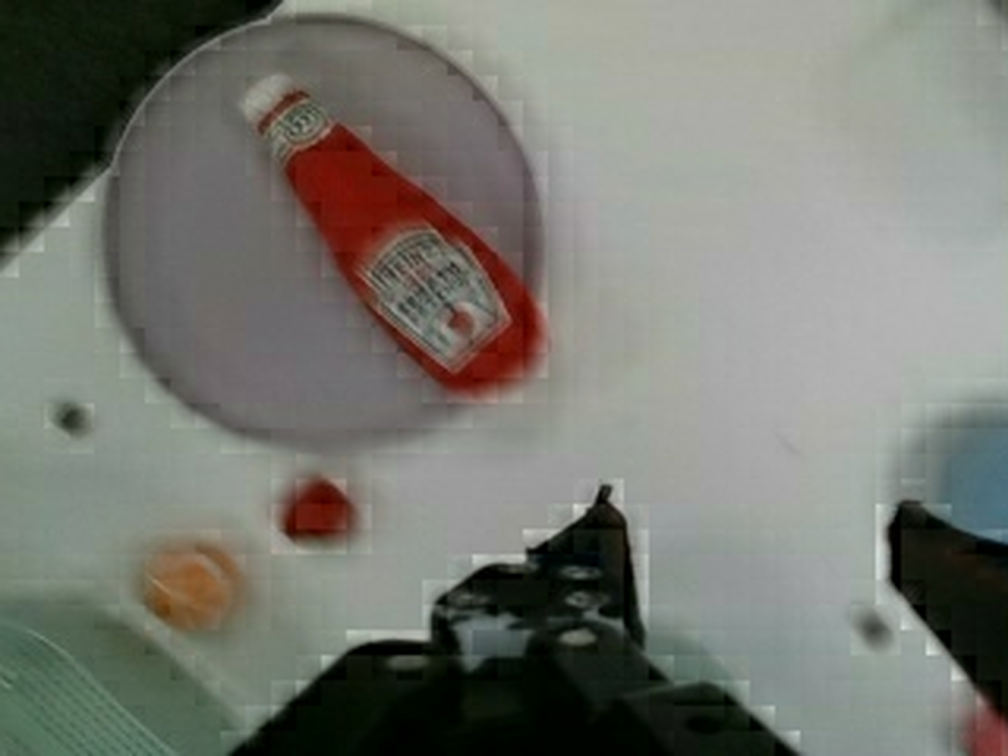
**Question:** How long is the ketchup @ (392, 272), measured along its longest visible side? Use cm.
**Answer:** Roughly 21.5 centimeters.

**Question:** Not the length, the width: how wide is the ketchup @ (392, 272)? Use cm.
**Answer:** Roughly 6.2 centimeters.

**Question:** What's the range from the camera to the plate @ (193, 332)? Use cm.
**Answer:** Roughly 54.9 centimeters.

